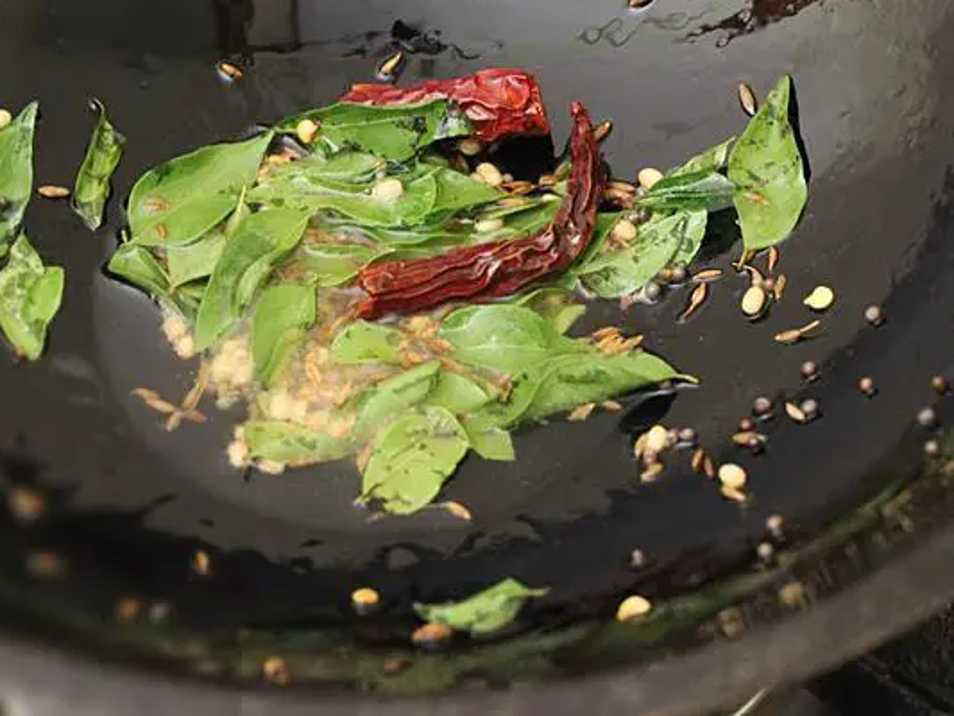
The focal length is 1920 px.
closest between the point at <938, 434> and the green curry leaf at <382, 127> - The point at <938, 434>.
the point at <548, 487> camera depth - 0.32 metres.
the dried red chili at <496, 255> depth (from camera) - 0.34 metres.
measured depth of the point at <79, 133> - 0.36 metres.
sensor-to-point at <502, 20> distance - 0.37 metres.
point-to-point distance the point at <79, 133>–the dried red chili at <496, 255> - 0.08 metres.
